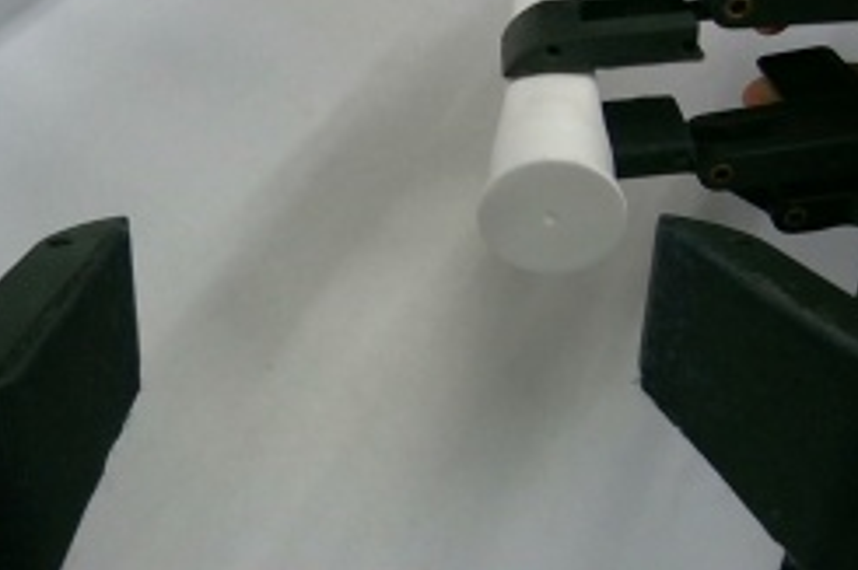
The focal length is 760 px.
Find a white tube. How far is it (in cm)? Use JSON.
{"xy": [551, 215], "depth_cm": 13.8}
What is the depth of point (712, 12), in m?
0.15
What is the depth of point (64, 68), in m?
0.26
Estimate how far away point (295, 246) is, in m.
0.24
